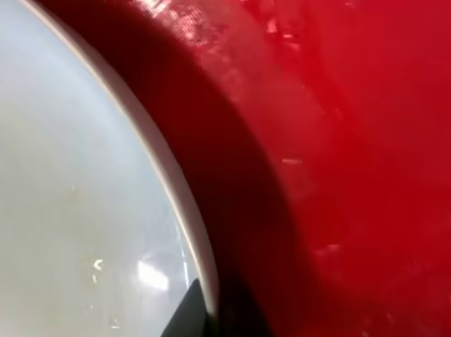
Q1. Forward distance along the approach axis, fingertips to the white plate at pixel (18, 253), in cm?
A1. About 2.0 cm along the axis.

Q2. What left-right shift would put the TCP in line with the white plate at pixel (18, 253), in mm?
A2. Maybe 57 mm left.

